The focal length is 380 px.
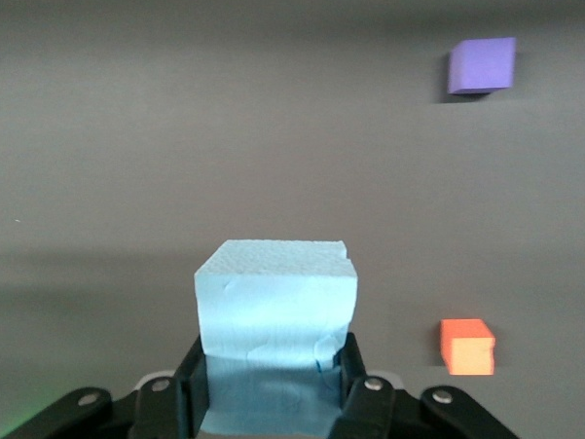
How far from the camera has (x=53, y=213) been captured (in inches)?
26.41

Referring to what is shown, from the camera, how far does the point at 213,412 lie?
14.7cm

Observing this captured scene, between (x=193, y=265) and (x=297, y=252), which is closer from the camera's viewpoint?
(x=297, y=252)

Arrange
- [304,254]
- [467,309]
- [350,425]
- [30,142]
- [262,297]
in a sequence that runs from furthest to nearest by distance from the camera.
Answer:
[30,142], [467,309], [304,254], [262,297], [350,425]

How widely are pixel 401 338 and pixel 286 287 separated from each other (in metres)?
0.551

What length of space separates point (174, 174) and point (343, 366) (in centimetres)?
55.4

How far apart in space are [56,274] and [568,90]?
0.891m

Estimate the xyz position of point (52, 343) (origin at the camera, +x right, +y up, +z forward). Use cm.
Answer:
(-47.1, -24.3, 73.0)

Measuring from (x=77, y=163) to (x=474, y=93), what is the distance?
646 millimetres

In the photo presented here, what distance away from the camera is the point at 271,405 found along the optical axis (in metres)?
0.150

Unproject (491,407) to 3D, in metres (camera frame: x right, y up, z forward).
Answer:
(0.341, -0.323, 0.636)

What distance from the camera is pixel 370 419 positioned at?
0.093 m

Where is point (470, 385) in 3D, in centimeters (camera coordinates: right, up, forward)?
(30.4, -28.4, 63.3)

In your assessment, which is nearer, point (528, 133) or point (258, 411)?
point (258, 411)

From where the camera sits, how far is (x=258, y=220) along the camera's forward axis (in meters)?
0.623

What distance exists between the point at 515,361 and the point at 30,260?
34.52 inches

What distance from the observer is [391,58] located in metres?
0.547

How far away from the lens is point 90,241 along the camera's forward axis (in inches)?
26.48

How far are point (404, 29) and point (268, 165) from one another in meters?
0.280

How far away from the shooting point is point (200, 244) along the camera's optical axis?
0.646m

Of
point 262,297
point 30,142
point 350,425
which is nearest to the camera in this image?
point 350,425

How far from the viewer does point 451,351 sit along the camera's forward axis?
1.856ft
